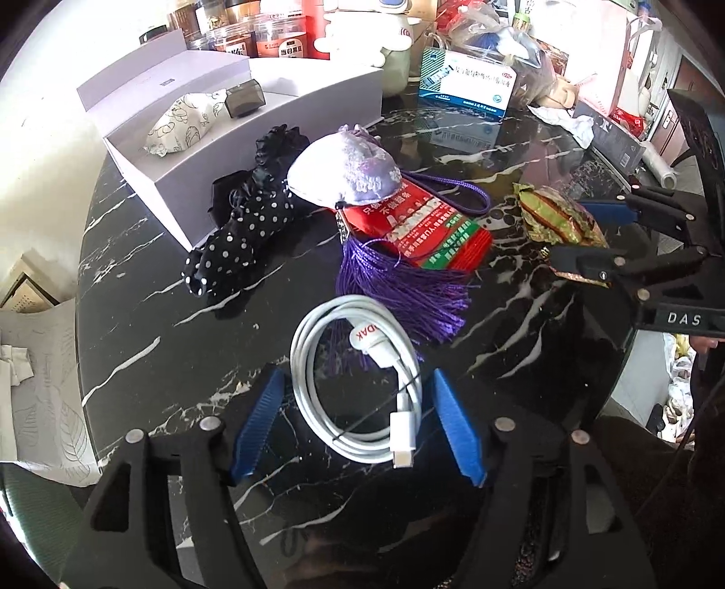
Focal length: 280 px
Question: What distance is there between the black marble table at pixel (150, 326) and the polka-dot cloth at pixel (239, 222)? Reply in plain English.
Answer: It's about 87 millimetres.

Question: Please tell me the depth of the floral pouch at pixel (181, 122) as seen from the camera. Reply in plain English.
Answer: Around 203 millimetres.

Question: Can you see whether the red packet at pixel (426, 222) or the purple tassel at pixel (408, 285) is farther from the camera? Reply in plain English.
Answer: The red packet sits farther back.

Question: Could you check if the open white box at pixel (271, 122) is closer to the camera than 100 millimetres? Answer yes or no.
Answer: No

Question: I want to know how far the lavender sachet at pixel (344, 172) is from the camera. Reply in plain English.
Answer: 140 millimetres or so.

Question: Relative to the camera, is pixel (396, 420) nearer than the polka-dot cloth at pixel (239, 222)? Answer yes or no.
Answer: Yes

